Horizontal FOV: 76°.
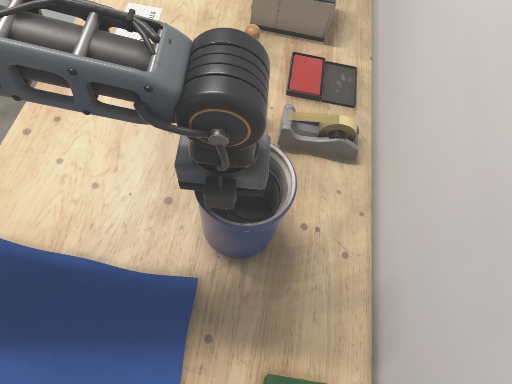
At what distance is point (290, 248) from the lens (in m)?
0.53

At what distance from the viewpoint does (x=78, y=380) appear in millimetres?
418

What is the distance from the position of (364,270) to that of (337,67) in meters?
0.43

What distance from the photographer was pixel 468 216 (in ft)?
1.08

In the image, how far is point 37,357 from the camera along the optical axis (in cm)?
42.4

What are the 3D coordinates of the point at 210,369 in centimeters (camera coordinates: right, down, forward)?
(-6.2, 24.2, 44.2)

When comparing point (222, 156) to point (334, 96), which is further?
point (334, 96)

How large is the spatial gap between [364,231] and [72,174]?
0.50m

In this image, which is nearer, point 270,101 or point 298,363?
point 298,363

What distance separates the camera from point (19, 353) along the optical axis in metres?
0.42

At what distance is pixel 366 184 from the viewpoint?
590 millimetres

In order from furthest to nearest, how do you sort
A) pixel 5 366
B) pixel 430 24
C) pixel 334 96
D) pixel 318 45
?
pixel 318 45 > pixel 334 96 > pixel 430 24 > pixel 5 366

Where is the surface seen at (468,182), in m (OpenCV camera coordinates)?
(0.221, -0.010, 0.338)

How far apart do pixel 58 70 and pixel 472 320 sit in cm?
39.0

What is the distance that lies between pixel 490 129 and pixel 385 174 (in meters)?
0.23

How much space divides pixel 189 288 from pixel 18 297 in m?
0.23

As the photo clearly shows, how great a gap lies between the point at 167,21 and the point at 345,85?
1.353ft

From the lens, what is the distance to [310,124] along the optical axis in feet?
1.99

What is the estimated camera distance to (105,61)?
0.22 meters

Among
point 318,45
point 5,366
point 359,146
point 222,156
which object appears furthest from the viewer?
point 318,45

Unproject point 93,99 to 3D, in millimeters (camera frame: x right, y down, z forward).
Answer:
(-119, -68, 237)

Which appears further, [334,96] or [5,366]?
[334,96]

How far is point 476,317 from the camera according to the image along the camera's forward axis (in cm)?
29.4
